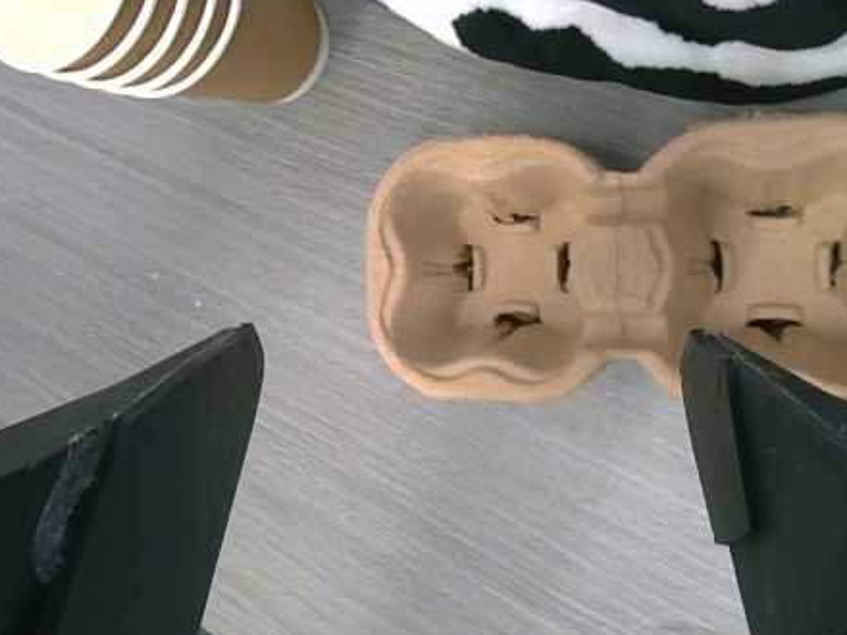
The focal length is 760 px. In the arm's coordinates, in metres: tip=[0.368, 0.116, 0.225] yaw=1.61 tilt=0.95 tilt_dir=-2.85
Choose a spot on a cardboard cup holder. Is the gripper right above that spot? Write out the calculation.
Cardboard cup holder: at (794, 235)
Where the gripper would land: (605, 317)
Offset right in the image ≈ 0.068 m
Offset up in the image ≈ 0.032 m
Image right, in the arm's axes = (cos(yaw), sin(yaw)) = (cos(1.61), sin(1.61)) = (-0.039, 0.999)
Image up, in the arm's axes = (-sin(yaw), cos(yaw)) = (-0.999, -0.039)
Move = offset right × image right + offset up × image up = 0.068 × (-0.039, 0.999) + 0.032 × (-0.999, -0.039) = (-0.035, 0.067) m
Goal = tip + move = (0.368, 0.116) + (-0.035, 0.067) = (0.333, 0.183) m
Length of the move = √((-0.035)² + 0.067²) = 0.076 m
Lined up (within 0.02 m)? 0.076 ≥ 0.02, so no
